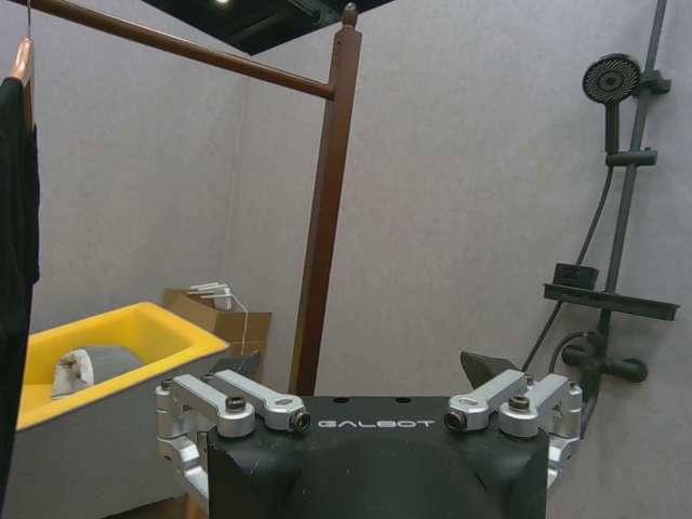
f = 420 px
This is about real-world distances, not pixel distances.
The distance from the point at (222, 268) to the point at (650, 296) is 2.11 m.
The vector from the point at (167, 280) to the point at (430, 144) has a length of 1.60 m.
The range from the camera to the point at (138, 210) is 2.20 m.
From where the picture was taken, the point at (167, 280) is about 2.35 m away.
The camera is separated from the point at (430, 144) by 1.60 m.
